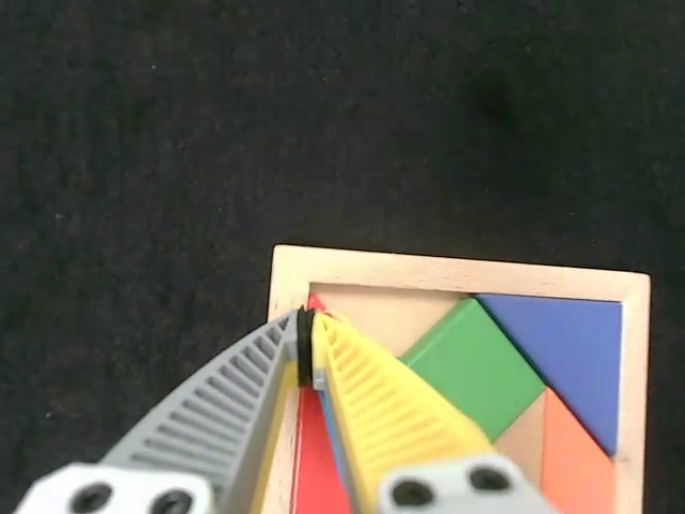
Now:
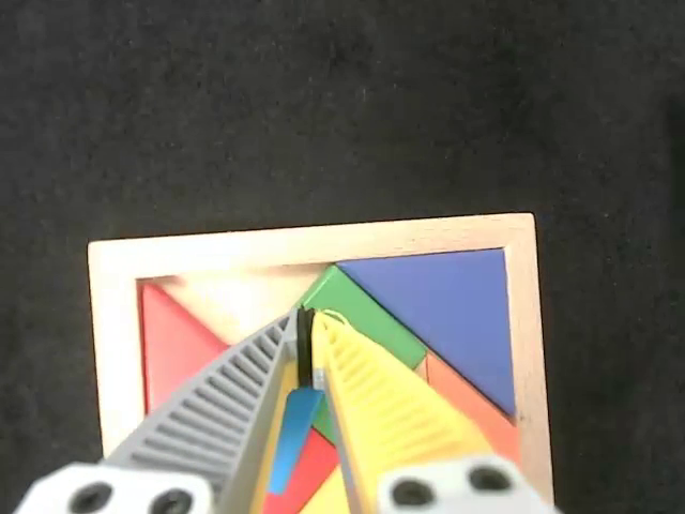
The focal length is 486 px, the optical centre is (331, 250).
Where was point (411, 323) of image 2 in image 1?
[536, 360]
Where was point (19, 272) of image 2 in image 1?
[204, 264]
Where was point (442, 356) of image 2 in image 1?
[559, 391]
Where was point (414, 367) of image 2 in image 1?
[534, 401]
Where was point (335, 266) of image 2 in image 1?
[473, 297]
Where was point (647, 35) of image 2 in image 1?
out of view
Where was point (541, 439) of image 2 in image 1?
[635, 483]
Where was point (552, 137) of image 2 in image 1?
[666, 210]
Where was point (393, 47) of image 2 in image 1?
[540, 113]
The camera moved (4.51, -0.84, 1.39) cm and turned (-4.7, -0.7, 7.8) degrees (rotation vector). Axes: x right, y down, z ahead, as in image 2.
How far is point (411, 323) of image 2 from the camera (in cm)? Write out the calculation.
Same point in image 1: (536, 360)
Lens distortion: small
Without the rotation = (536, 360) rotated by (4.7, 0.7, -7.8) degrees = (551, 291)
Disparity in x = 551 - 411 = 140 px
Pixels from centre = 551 - 331 = 220 px
Depth = (focal length * move right - pixels from centre * move ahead) / disparity = (486 * 4.51 - 220 * 1.39) / 140 = (2191.86 - 305.8) / 140 = 1886.06 / 140 = 13.5 cm
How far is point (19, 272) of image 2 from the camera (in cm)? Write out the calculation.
Same point in image 1: (204, 264)
Lens distortion: small
Without the rotation = (204, 264) rotated by (4.7, 0.7, -7.8) degrees = (211, 241)
Disparity in x = 211 - 19 = 192 px
Pixels from centre = 211 - 331 = -120 px
Depth = (focal length * move right - pixels from centre * move ahead) / disparity = (486 * 4.51 - (-120) * 1.39) / 192 = (2191.86 - (-166.8)) / 192 = 2358.66 / 192 = 12.3 cm
